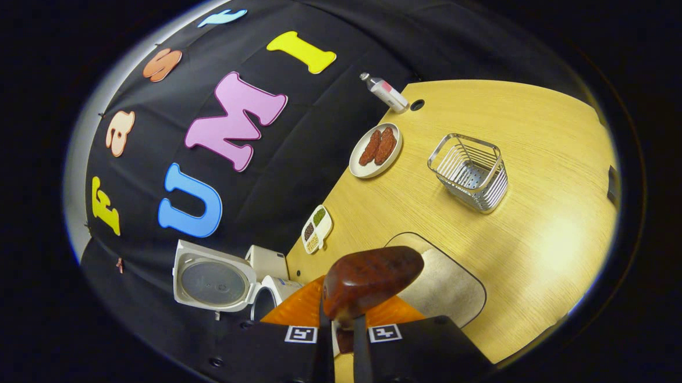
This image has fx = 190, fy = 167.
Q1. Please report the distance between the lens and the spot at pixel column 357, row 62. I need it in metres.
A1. Approx. 0.608 metres

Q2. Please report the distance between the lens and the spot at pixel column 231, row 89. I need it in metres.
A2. Approx. 0.494 metres

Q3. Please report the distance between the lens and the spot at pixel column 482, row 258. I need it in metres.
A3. Approx. 0.194 metres

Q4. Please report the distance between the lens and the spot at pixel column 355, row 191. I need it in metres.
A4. Approx. 0.554 metres

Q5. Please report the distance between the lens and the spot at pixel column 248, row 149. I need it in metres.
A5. Approx. 0.599 metres

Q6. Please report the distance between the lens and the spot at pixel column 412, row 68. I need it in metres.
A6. Approx. 0.671 metres

